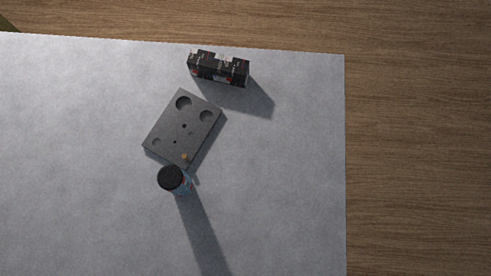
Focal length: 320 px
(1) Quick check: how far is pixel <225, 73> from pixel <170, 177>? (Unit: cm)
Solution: 29 cm
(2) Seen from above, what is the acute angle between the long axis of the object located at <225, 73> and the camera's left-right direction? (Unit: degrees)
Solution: 14 degrees
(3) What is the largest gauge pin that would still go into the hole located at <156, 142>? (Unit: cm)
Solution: 2 cm
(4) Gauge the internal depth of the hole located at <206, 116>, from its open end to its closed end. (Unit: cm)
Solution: 1 cm
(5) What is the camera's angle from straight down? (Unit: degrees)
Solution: 16 degrees
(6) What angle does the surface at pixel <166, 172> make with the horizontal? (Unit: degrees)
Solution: 1 degree
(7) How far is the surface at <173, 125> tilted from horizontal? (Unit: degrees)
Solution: 0 degrees
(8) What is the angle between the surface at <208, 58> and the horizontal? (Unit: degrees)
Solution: 0 degrees
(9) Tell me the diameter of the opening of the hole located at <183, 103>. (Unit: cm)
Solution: 4 cm
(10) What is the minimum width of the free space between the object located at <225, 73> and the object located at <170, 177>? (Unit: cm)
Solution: 25 cm
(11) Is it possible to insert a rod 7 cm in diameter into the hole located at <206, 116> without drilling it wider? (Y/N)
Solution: N
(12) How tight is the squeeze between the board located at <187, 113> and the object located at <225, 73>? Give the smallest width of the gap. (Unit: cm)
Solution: 5 cm
